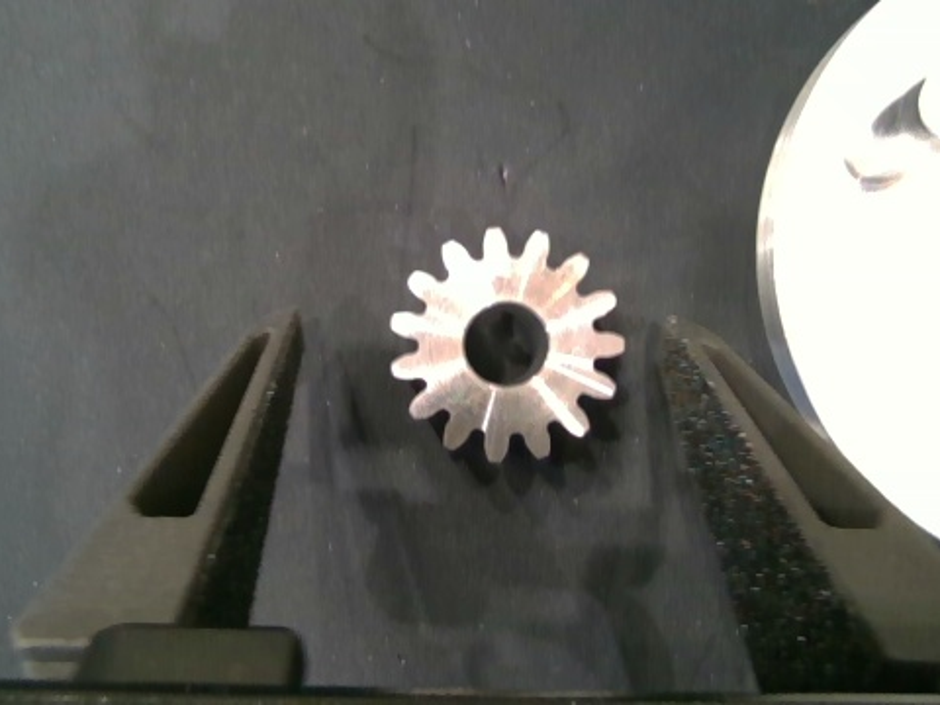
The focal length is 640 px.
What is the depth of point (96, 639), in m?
0.061
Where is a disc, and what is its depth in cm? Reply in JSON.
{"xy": [917, 369], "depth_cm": 13.0}
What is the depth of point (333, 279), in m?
0.139
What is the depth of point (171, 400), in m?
0.140
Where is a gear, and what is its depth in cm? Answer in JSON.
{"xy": [512, 343], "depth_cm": 13.4}
